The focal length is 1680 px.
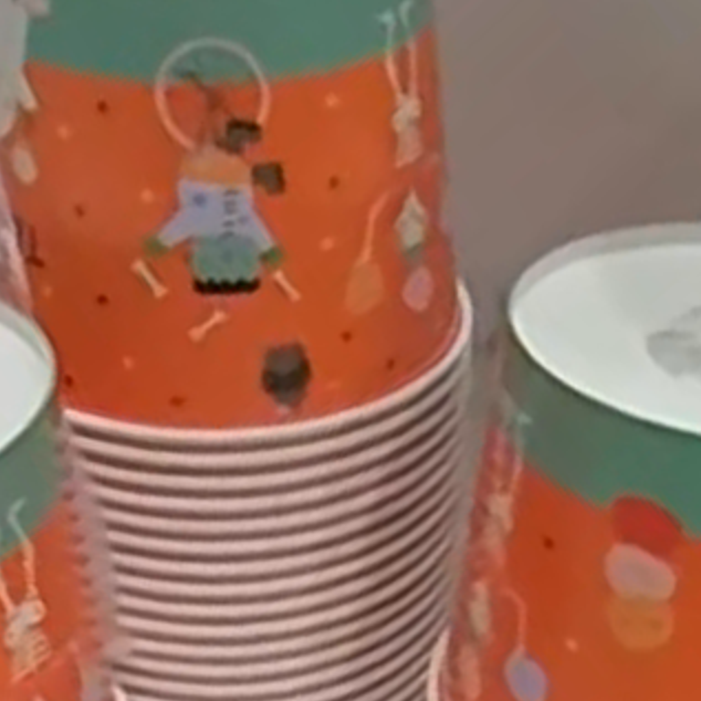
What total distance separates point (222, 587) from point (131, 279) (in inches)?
4.25

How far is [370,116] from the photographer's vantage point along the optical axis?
18.98 inches

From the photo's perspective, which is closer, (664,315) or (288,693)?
(664,315)

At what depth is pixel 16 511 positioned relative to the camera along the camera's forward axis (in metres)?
0.414

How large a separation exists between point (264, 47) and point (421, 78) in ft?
0.198

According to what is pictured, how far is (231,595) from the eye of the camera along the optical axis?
1.747ft

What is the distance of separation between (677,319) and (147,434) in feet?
0.522

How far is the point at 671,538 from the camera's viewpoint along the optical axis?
41.3 cm

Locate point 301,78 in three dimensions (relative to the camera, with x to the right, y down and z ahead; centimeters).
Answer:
(-1.3, -7.5, 46.4)

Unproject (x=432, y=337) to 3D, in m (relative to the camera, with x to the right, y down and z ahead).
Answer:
(0.026, -0.004, 0.529)

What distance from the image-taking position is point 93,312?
19.45 inches

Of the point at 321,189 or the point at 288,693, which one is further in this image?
the point at 288,693

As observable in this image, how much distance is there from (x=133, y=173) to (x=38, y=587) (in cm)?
12.0

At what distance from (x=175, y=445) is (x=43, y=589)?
8.3 centimetres

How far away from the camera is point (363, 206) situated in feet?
1.607

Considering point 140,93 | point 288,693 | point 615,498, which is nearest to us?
point 615,498

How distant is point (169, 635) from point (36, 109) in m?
0.172

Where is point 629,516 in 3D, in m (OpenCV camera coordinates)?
(0.069, 0.041, 0.415)

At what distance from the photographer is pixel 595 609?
43.0cm

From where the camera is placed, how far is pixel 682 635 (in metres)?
0.422

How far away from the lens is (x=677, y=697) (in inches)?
16.89

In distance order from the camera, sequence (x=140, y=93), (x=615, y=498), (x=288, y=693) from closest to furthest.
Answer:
(x=615, y=498), (x=140, y=93), (x=288, y=693)
